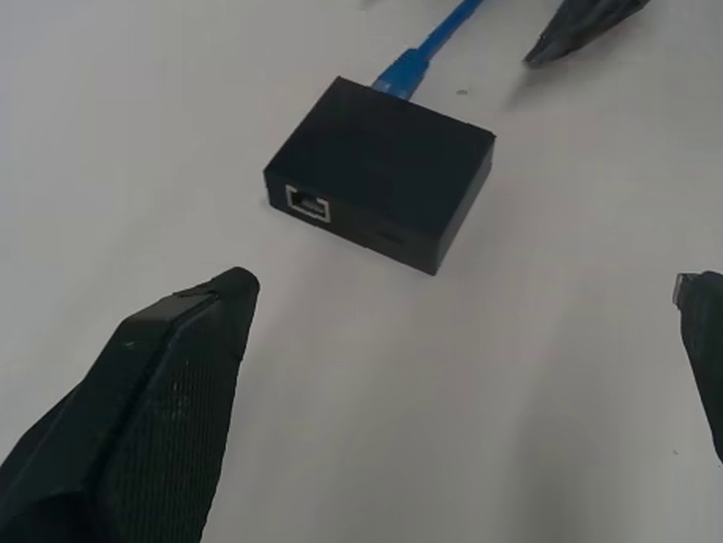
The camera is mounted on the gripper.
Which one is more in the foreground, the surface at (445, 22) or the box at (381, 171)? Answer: the box at (381, 171)
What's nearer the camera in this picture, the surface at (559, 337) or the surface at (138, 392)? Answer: the surface at (138, 392)
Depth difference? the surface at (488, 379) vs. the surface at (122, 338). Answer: 3.8 inches
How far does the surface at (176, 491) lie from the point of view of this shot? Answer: 2.9 inches
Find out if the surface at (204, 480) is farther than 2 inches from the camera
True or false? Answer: true
